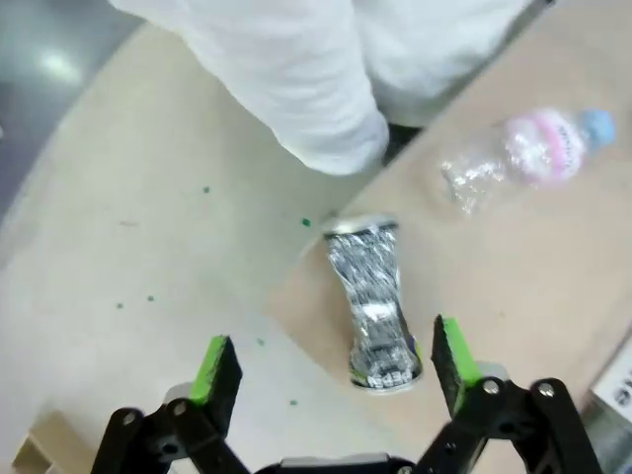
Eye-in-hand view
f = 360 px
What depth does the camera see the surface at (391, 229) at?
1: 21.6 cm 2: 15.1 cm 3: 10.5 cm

1

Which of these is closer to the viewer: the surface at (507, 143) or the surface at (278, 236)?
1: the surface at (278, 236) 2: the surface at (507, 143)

2

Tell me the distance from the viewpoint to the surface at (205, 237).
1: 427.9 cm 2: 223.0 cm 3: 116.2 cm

3

